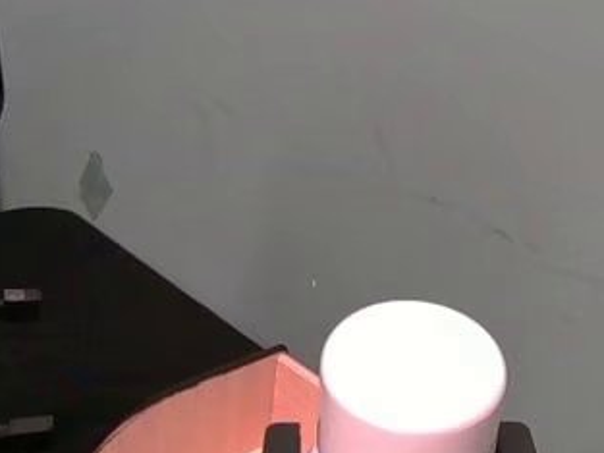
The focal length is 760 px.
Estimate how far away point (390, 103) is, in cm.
49.4
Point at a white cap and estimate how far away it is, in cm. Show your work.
Pixel: (410, 382)
Edges: (321, 406), (499, 412)
Span in the image = sqrt((499 - 321)**2 + (412 - 406)**2) = 178 px
Real span ~ 3.1 cm
Distance = focal length * real span / span in the image = 760 * 3.1 / 178 = 13.2 cm
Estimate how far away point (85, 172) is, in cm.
82.0
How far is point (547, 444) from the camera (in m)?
0.46
